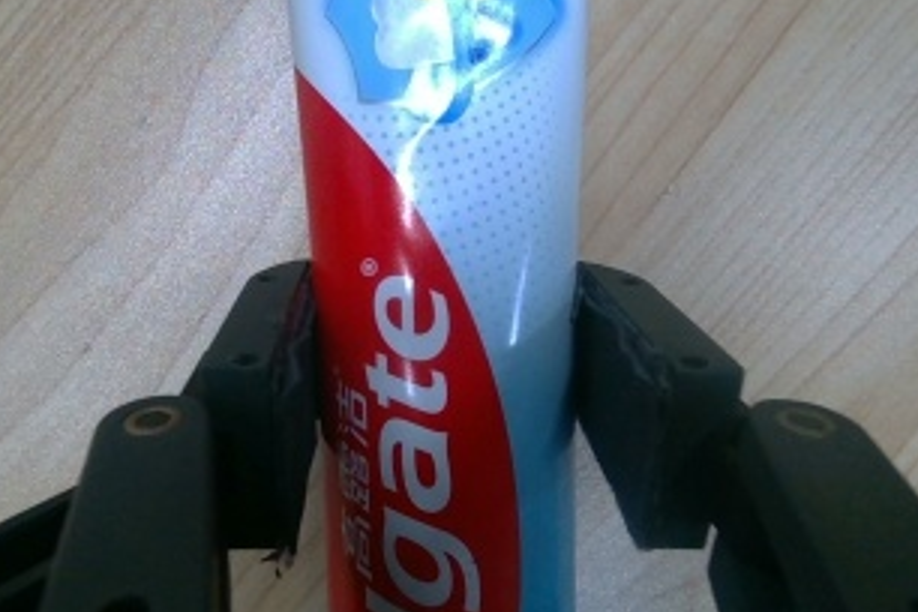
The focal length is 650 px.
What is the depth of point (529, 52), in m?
0.074
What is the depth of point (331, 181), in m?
0.080
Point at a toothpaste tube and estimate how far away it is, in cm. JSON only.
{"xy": [439, 46], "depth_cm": 7.3}
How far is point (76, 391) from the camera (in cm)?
11.4
